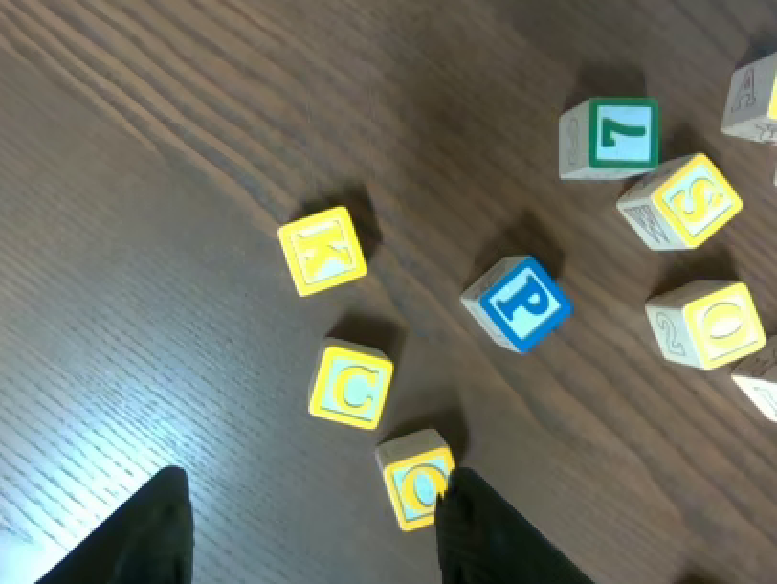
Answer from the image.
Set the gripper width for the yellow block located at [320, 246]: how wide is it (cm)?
Approximately 3 cm.
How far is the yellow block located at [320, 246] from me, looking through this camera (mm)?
Approximately 255 mm.
